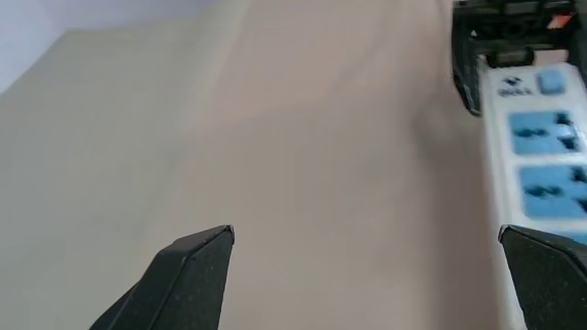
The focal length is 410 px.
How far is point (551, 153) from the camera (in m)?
0.219
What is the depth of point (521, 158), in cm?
22.4
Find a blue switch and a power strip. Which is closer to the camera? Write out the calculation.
Blue switch: pixel (549, 79), depth ≈ 24.9 cm
Power strip: pixel (554, 181), depth ≈ 20.8 cm
Comparison: 20.8 < 24.9
Answer: power strip
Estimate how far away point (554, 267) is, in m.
0.079
